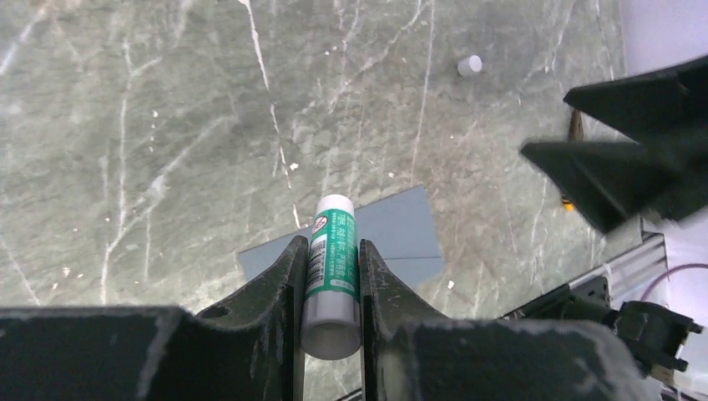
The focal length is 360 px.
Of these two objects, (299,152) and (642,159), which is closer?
(642,159)

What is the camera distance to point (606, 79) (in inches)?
22.53

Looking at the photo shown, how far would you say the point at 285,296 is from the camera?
0.090 meters

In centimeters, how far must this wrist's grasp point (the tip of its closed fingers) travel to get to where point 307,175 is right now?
22.5

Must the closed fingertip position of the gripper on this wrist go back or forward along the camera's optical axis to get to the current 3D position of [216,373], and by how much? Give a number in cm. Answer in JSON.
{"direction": "back", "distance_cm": 10.1}

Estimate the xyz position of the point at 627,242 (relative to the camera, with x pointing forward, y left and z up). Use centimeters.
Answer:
(61.6, -47.4, -6.9)

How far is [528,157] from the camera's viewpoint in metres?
0.248

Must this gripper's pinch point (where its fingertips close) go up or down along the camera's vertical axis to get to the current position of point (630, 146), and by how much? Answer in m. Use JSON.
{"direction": "up", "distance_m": 0.048}

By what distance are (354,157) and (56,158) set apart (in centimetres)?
25.8

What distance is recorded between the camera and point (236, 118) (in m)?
0.334

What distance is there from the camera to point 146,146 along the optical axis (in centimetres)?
30.4

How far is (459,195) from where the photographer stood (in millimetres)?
451

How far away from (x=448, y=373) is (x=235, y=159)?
330mm

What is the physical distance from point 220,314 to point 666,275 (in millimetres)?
864

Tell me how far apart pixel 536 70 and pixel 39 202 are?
0.579 meters

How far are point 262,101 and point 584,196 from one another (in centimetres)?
27.8

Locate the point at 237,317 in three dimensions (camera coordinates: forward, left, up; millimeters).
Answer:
(72, 23, -23)

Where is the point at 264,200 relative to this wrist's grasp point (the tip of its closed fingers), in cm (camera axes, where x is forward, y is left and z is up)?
(19.9, 8.0, 1.9)

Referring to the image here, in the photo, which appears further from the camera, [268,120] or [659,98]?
[268,120]

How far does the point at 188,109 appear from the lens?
317 mm

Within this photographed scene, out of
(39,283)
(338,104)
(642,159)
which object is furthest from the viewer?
(338,104)

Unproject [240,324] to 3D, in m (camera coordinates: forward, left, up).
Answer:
(0.066, 0.021, -0.022)

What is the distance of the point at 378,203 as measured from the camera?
0.400 m

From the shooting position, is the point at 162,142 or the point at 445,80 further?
the point at 445,80

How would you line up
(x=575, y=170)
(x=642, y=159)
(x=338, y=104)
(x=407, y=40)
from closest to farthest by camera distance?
(x=642, y=159) < (x=575, y=170) < (x=338, y=104) < (x=407, y=40)

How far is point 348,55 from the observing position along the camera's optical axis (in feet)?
1.246

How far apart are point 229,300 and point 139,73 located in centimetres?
29.3
